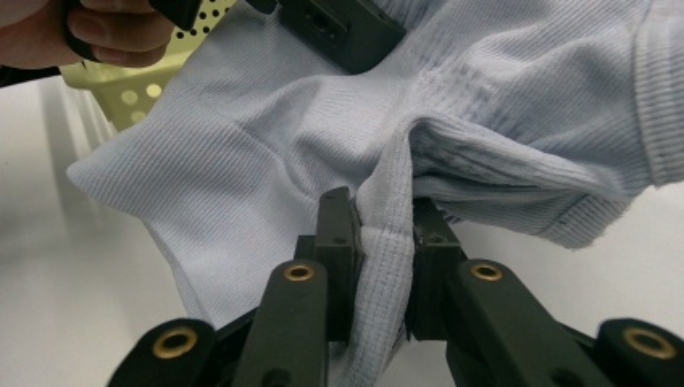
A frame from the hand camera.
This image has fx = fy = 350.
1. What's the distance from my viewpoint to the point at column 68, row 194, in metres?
about 0.256 m
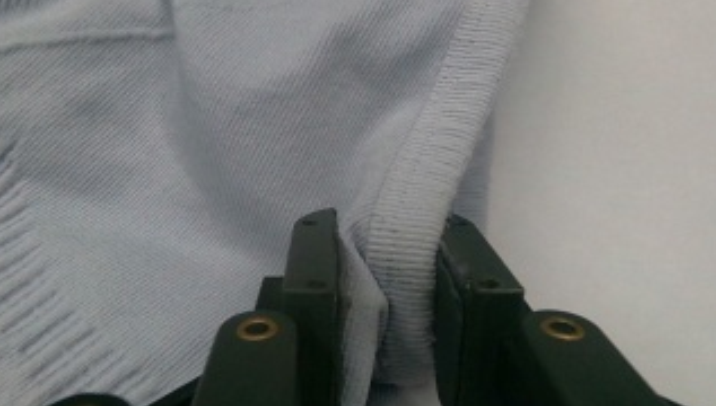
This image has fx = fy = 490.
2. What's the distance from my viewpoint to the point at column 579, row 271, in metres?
about 0.136 m
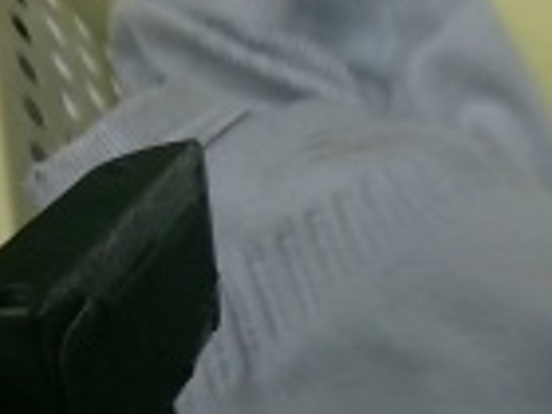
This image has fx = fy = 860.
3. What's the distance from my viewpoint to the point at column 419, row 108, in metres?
about 0.251 m
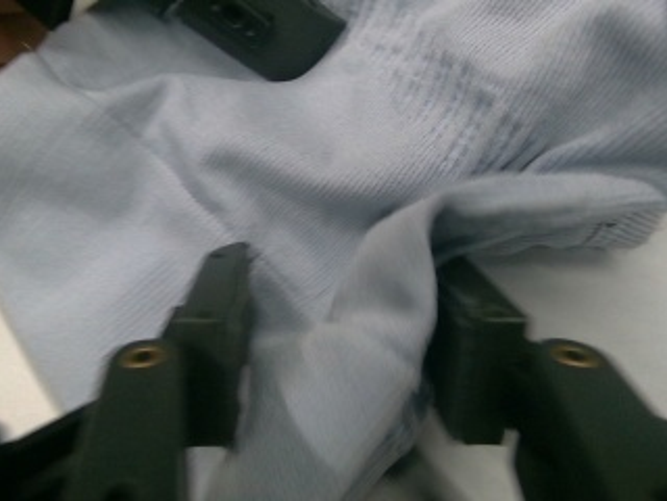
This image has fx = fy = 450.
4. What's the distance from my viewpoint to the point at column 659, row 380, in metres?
about 0.102 m
